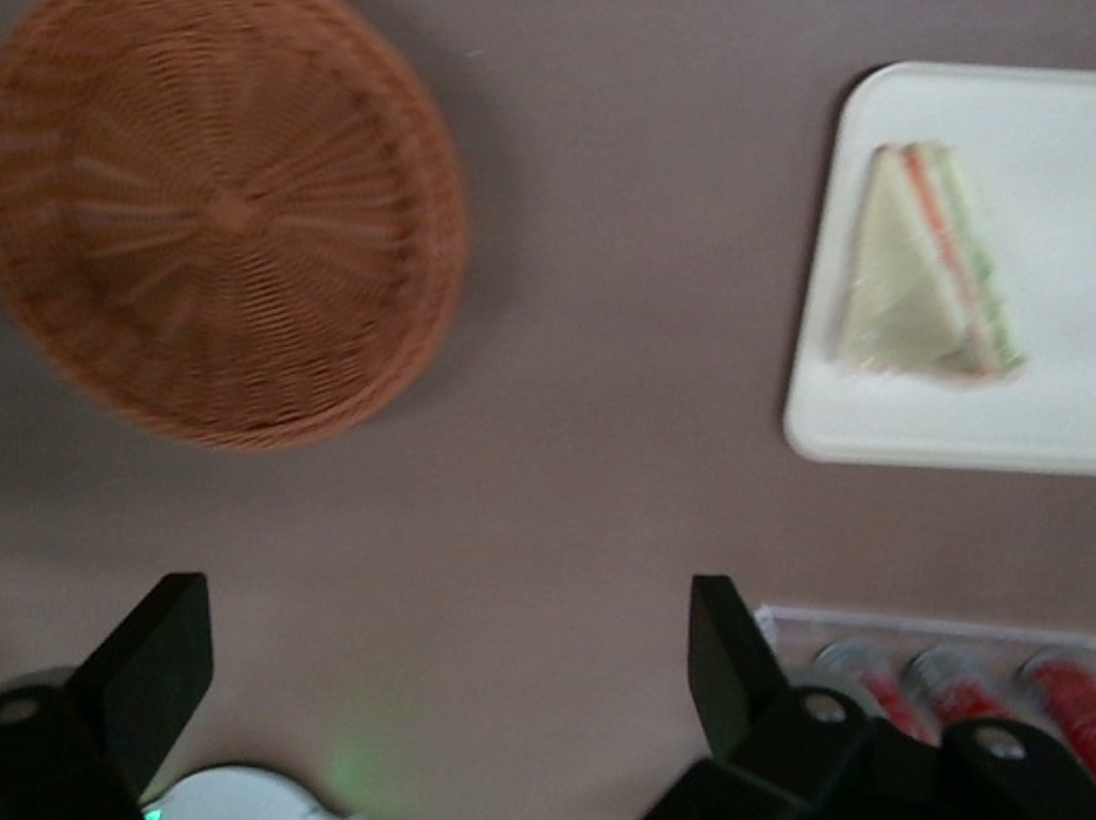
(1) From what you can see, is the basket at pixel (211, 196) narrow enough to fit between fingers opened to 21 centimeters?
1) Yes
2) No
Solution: 2
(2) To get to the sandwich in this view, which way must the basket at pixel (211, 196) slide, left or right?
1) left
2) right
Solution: 2
